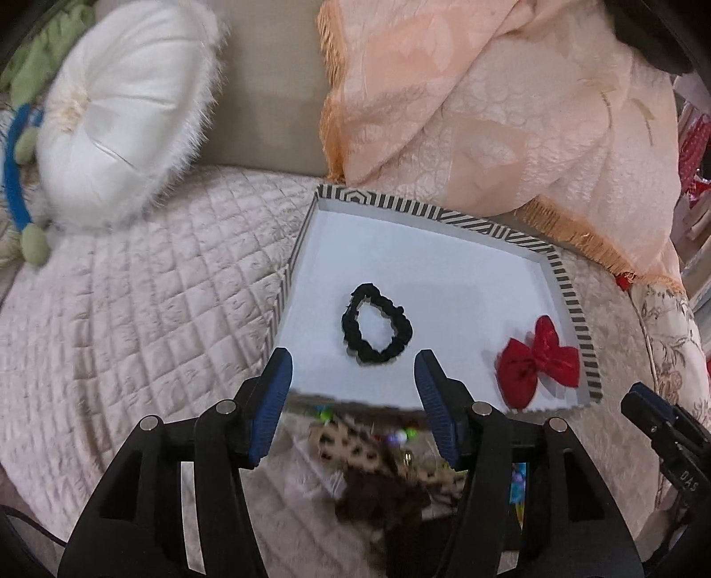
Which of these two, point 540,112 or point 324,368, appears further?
point 540,112

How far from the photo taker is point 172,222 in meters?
0.284

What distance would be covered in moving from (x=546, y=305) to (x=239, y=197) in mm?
426

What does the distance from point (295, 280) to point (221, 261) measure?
9.0 centimetres

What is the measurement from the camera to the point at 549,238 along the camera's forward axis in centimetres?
36.5

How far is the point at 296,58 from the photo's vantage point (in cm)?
26.7

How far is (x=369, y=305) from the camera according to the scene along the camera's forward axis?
0.248 m

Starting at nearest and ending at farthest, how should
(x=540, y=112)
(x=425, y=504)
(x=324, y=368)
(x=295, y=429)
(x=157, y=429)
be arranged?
(x=157, y=429) → (x=425, y=504) → (x=295, y=429) → (x=324, y=368) → (x=540, y=112)

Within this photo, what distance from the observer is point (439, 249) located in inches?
12.06

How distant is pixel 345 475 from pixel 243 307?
16.6 cm

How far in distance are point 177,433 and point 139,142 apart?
0.322 metres

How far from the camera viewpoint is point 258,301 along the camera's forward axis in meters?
0.243

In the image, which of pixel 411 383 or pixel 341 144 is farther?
pixel 341 144

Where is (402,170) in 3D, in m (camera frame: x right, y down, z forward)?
(0.068, -0.163, 0.339)

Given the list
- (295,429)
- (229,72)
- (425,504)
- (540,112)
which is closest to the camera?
(425,504)

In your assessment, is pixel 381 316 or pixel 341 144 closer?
pixel 381 316

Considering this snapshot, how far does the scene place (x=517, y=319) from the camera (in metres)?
0.267

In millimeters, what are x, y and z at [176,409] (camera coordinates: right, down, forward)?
(-140, 94, 172)

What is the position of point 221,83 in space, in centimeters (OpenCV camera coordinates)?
(-16.9, -27.0, 24.9)

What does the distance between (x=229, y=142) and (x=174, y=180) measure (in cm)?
14.7

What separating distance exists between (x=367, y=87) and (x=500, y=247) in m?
0.259

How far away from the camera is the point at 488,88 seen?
0.243m

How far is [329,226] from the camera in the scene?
30.1 cm
